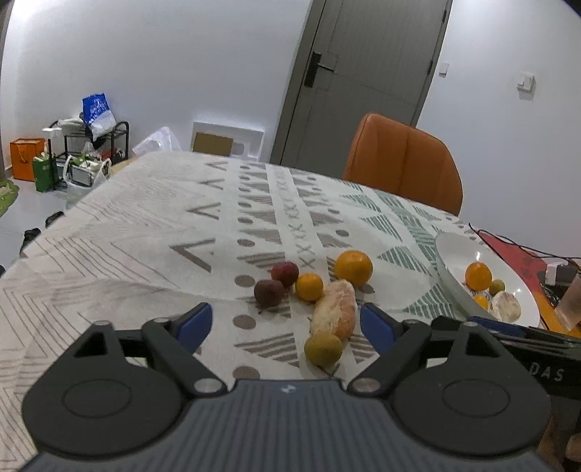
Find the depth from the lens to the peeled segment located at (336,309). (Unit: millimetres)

215

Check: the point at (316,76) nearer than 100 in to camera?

yep

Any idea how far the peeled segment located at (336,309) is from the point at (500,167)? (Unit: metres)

1.159

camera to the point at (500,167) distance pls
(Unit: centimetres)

86.5

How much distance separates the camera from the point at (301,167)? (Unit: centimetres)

170.0

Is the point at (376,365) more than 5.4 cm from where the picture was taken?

yep

